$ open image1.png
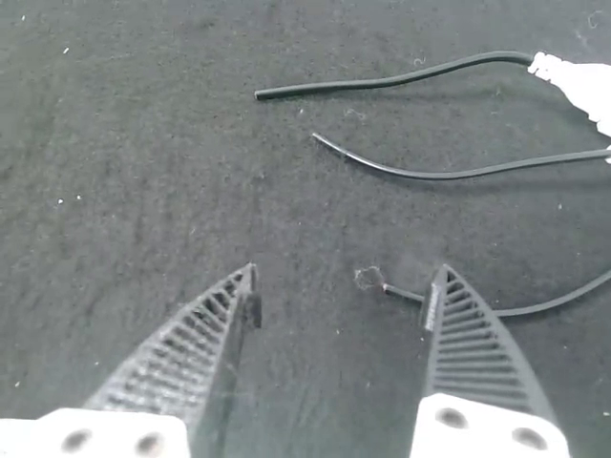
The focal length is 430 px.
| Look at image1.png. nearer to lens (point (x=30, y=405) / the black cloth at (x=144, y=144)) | Point (x=30, y=405). |
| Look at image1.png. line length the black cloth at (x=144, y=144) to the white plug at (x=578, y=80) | 7.7in. |
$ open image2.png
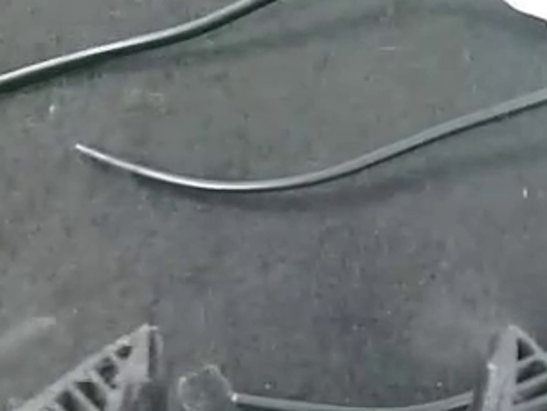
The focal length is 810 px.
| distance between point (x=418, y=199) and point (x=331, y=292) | 1.2in. |
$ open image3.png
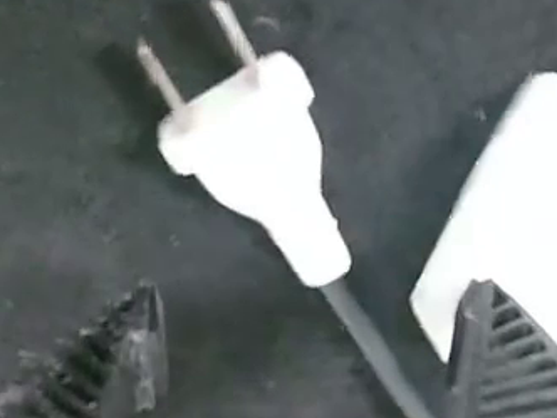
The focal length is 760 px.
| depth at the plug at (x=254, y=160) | 4.8in. |
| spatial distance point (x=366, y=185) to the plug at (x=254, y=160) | 0.9in. |
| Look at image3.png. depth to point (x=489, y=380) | 4.2in. |
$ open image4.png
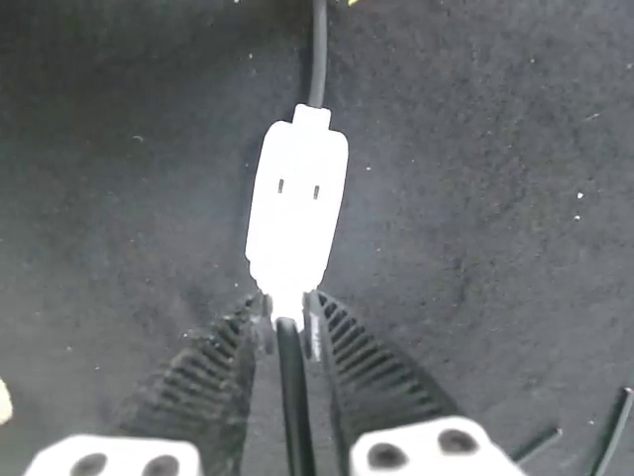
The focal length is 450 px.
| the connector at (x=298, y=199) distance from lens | 5.1in. |
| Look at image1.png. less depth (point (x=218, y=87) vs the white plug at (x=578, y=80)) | The white plug at (x=578, y=80). |
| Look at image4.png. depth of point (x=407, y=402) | 3.3in. |
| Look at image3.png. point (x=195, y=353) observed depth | 5.7in. |
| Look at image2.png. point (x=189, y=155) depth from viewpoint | 8.1in. |
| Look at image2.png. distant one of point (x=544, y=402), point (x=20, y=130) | Point (x=20, y=130). |
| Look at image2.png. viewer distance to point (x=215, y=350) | 7.3in. |
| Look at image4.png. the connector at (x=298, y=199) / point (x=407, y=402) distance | 2.6in. |
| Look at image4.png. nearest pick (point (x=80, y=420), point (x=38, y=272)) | Point (x=38, y=272). |
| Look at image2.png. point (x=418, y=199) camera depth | 7.8in. |
